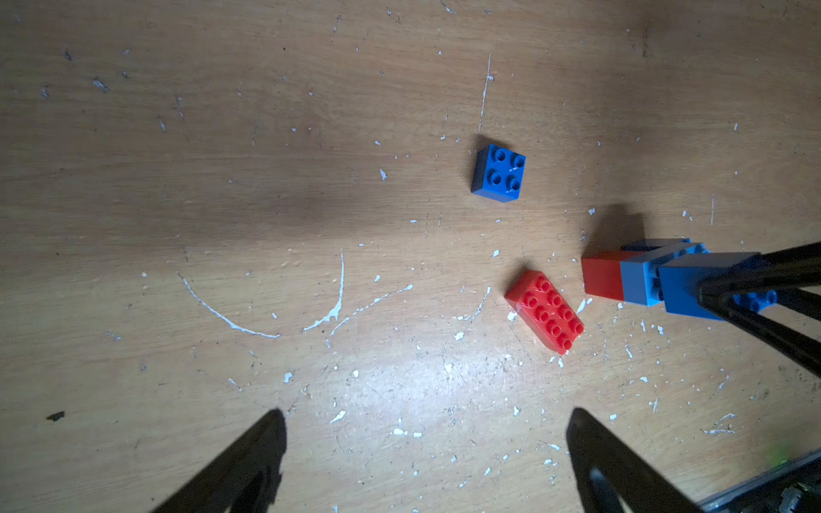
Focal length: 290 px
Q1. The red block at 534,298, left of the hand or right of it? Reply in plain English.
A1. The red block at 534,298? right.

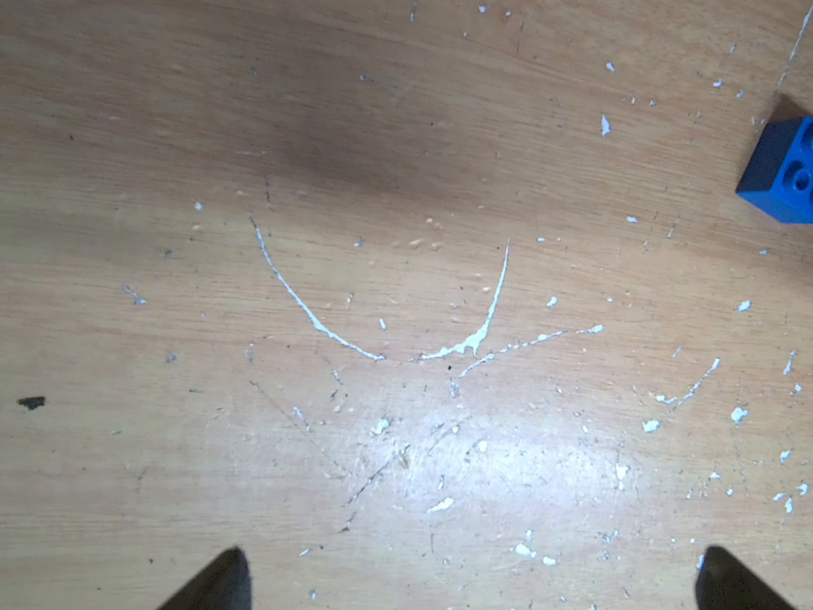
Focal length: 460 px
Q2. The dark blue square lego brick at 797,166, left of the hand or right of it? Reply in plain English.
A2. The dark blue square lego brick at 797,166? right.

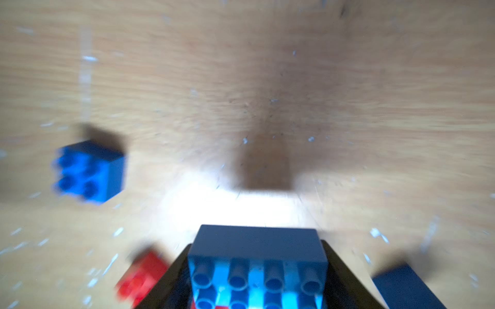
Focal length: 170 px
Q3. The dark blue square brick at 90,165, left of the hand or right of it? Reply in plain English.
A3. The dark blue square brick at 90,165? left.

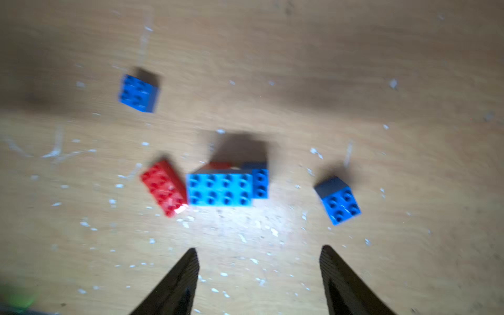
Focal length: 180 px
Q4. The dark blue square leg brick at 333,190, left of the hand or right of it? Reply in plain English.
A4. The dark blue square leg brick at 333,190? right.

